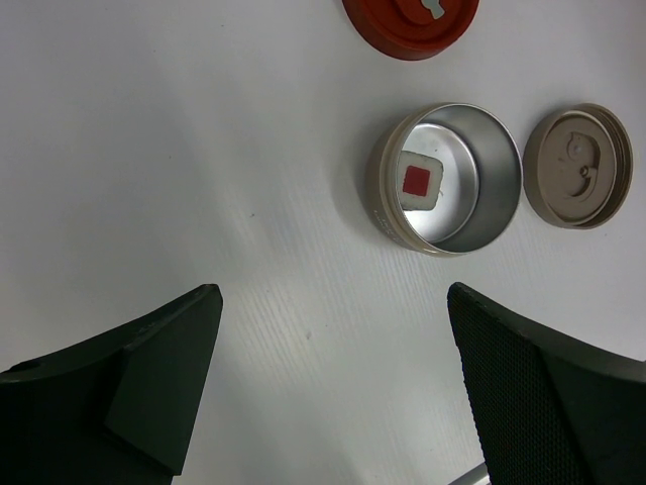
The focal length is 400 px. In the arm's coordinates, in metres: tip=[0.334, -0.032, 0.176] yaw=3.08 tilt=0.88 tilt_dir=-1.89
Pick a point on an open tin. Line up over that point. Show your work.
Open tin: at (486, 202)
Going straight down, the gripper lands at: (274, 262)
Error right in the picture ≈ 0.181 m
Error up in the picture ≈ 0.046 m
Picture right, in the arm's axes = (cos(yaw), sin(yaw)) = (cos(3.08), sin(3.08)) = (-0.998, 0.062)
Picture up, in the arm's axes = (-sin(yaw), cos(yaw)) = (-0.062, -0.998)
Move = error right · picture right + error up · picture up = 0.181 · (-0.998, 0.062) + 0.046 · (-0.062, -0.998) = (-0.183, -0.035) m
Target = tip + move = (0.334, -0.032) + (-0.183, -0.035) = (0.151, -0.067) m
Distance to move = √((-0.183)² + (-0.035)²) = 0.186 m
Lined up before moving (within 0.02 m)? 0.186 ≥ 0.02, so no
